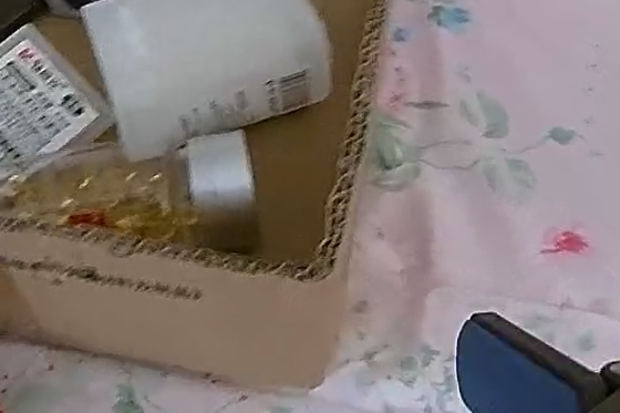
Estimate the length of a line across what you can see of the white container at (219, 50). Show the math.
Physical size ≈ 8.2 cm
Opposite edges: (105, 85), (319, 16)
Size in the image = √((319 - 105)² + (85 - 16)²) = 225 px
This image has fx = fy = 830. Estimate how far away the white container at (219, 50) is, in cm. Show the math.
Distance = focal length · physical size / size in the image = 830 · 8.2 / 225 = 30.2 cm
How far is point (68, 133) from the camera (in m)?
0.318
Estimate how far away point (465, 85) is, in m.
0.353
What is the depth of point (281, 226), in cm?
29.7
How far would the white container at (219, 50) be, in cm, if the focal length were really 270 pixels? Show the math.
Distance = focal length · physical size / size in the image = 270 · 8.2 / 225 = 9.8 cm
